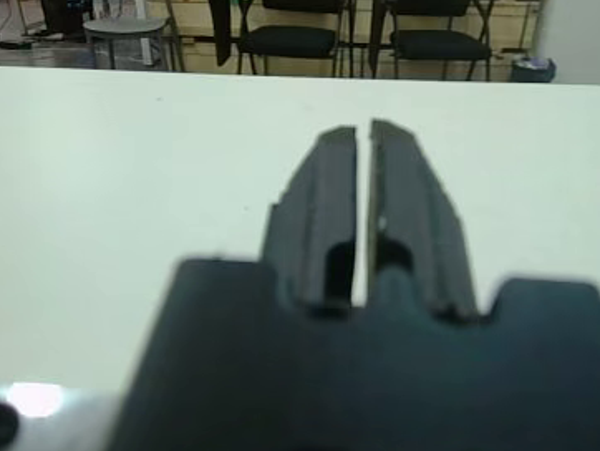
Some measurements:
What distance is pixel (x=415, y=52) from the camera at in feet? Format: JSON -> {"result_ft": 7}
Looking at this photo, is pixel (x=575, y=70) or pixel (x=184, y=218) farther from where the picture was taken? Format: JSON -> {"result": "pixel (x=575, y=70)"}
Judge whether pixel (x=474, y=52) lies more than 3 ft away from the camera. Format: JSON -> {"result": true}
